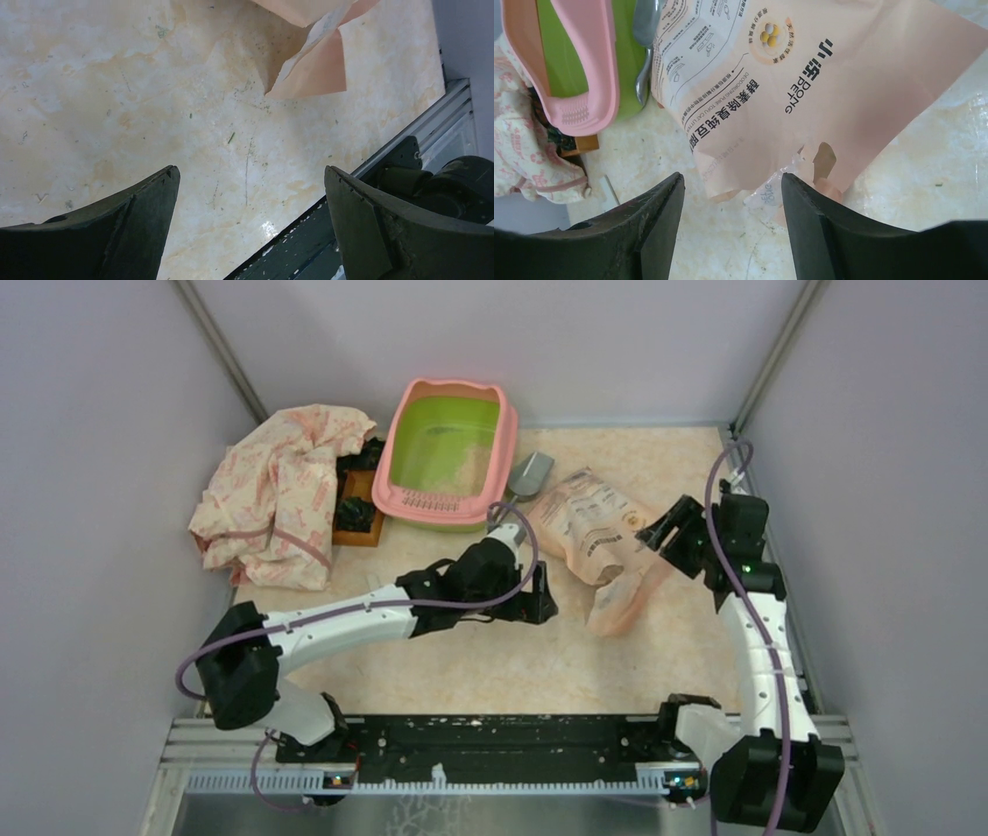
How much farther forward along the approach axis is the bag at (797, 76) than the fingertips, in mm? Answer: 103
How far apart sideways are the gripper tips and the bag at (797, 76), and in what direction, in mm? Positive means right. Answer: 53
